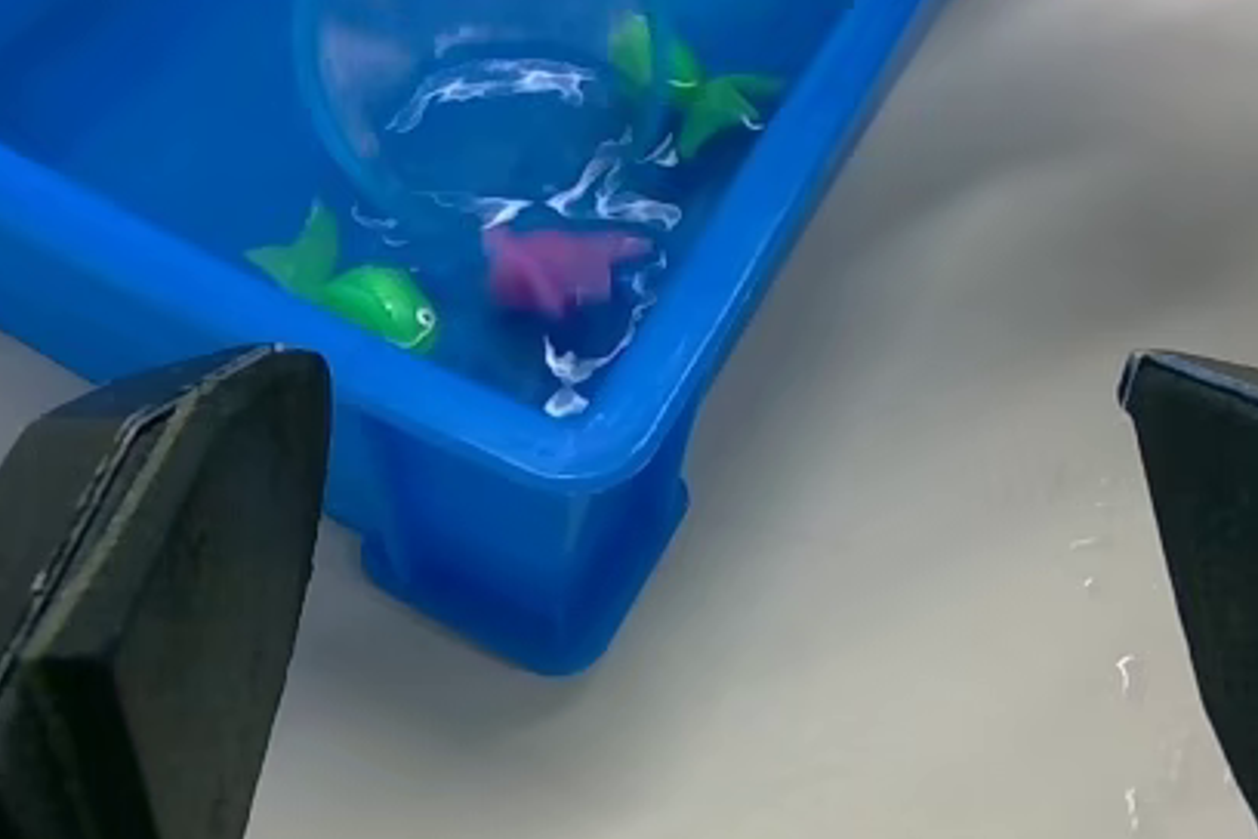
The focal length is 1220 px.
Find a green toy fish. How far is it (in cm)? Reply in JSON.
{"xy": [371, 297], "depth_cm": 21.4}
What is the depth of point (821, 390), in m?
0.24
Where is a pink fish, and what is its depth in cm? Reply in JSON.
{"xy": [550, 269], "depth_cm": 22.4}
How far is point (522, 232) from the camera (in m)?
0.23
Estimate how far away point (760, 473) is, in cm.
23.1
